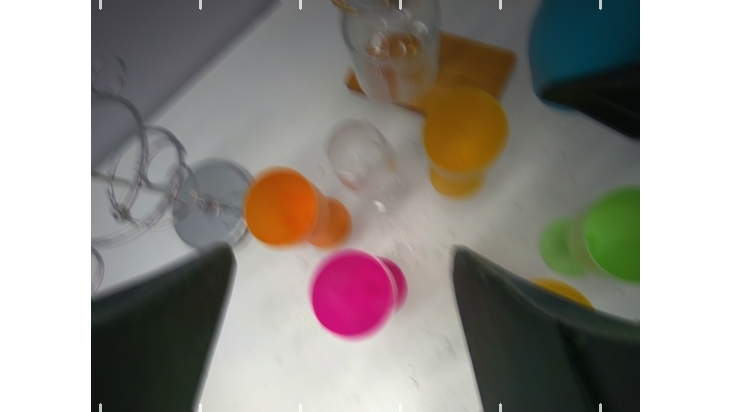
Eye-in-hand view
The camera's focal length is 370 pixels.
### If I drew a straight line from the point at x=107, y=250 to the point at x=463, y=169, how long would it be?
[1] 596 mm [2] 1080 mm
1

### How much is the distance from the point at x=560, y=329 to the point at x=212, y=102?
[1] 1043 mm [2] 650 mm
2

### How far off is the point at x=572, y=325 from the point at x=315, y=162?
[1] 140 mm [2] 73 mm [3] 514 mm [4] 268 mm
3

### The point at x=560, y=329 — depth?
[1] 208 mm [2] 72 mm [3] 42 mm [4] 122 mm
2

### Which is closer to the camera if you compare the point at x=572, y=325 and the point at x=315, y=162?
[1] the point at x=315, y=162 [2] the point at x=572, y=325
2

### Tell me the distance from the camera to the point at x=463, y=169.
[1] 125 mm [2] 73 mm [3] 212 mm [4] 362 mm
4

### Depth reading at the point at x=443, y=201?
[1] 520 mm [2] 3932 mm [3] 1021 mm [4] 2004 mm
1

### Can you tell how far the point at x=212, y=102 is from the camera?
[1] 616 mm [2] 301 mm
1

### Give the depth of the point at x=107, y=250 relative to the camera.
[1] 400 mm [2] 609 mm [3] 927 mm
2

